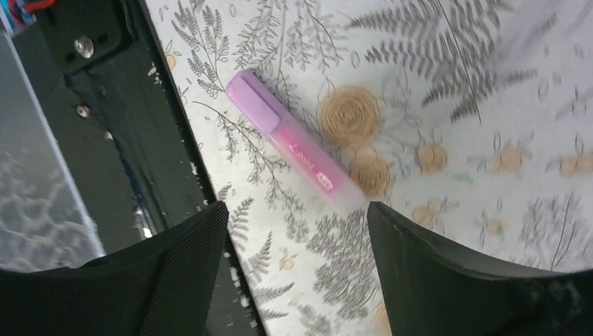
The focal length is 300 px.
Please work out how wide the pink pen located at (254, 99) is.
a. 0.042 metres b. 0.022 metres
b
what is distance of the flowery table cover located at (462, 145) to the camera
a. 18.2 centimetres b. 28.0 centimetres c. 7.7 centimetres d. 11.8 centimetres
a
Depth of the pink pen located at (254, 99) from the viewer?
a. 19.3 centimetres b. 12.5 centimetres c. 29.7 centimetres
a
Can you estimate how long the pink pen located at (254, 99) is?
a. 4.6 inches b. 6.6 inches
a
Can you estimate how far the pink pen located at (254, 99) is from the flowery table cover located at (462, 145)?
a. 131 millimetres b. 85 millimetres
a
